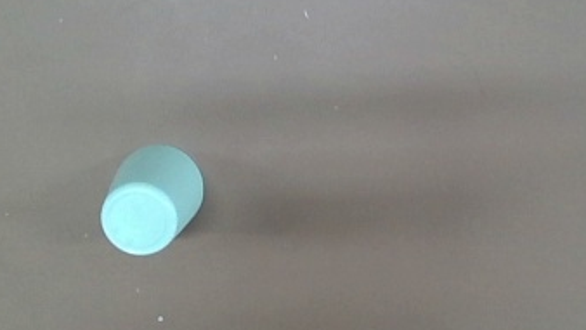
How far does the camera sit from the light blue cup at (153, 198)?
Somewhere near 0.484 meters.
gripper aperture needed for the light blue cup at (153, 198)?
Roughly 0.065 meters.
